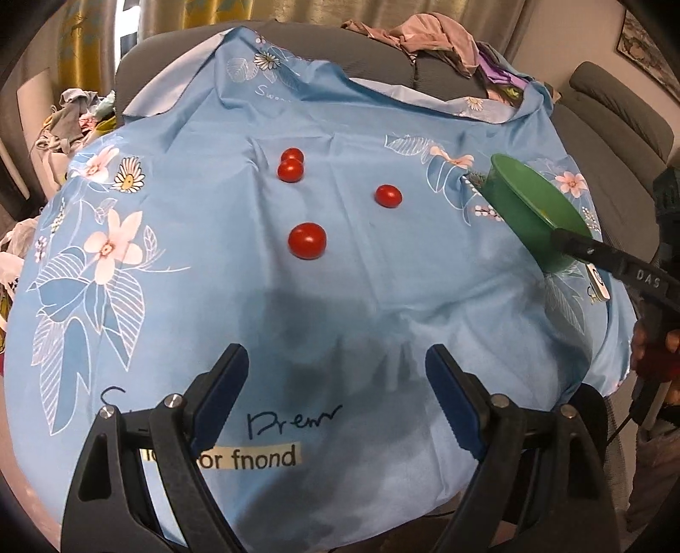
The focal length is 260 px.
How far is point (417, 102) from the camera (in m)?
0.538
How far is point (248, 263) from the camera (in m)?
0.189
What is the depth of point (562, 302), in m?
0.253
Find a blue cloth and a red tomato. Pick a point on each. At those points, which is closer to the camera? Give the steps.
Blue cloth: at (159, 260), depth ≈ 18.4 cm
Red tomato: at (305, 238), depth ≈ 20.4 cm
Compare the depths: 18.4 < 20.4
Answer: blue cloth
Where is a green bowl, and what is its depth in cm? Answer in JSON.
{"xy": [530, 204], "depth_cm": 22.7}
